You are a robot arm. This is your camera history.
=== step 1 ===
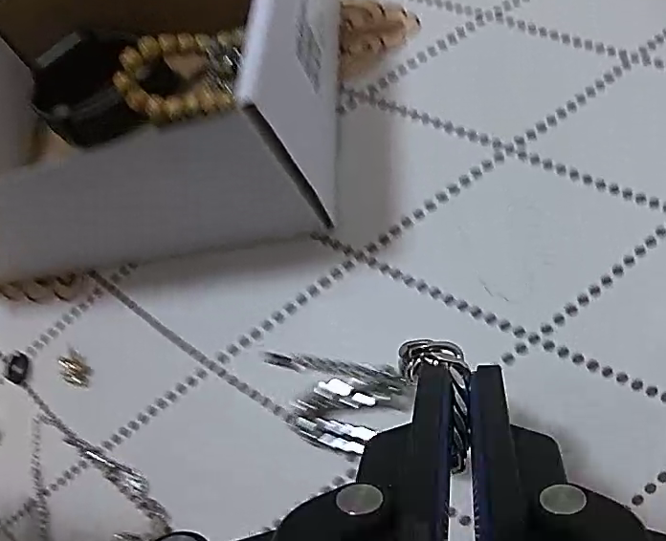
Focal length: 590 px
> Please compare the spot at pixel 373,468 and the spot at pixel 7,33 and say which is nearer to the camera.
the spot at pixel 373,468
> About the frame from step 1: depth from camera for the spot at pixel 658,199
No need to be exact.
about 17 cm
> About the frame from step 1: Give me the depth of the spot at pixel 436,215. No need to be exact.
about 19 cm
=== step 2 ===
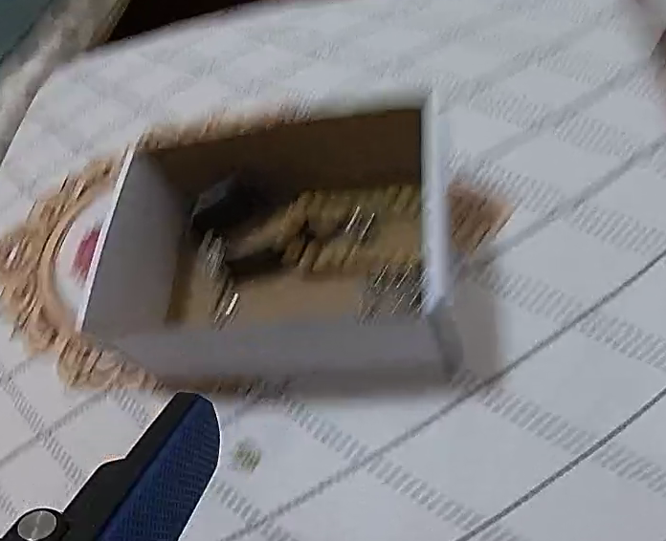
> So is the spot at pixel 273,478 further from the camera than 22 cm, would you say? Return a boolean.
true
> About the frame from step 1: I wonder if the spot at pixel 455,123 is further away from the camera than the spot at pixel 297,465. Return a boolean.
true
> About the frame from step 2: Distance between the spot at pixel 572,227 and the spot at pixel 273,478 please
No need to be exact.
about 21 cm
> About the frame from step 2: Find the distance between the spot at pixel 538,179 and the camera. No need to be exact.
about 32 cm
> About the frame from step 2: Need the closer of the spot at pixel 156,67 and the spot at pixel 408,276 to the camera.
the spot at pixel 408,276
